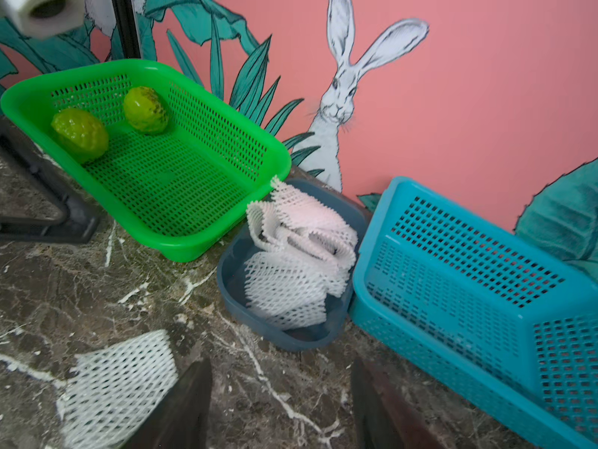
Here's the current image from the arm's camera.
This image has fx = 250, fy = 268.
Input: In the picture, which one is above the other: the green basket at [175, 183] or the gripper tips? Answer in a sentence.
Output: The green basket at [175, 183] appears above the gripper tips in the picture.
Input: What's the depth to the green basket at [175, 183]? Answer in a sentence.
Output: Its depth is about 438 millimeters.
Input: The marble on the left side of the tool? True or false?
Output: true
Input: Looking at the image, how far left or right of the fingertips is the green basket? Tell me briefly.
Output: 182 millimeters to the left, approximately.
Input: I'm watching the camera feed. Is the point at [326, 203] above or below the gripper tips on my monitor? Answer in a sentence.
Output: In the frame, the point at [326, 203] is above the gripper tips.
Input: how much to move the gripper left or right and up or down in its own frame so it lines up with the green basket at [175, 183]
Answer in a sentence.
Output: Shift 182 millimeters to the left and 38 millimeters down.
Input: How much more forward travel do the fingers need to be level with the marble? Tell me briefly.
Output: 158 millimeters more.
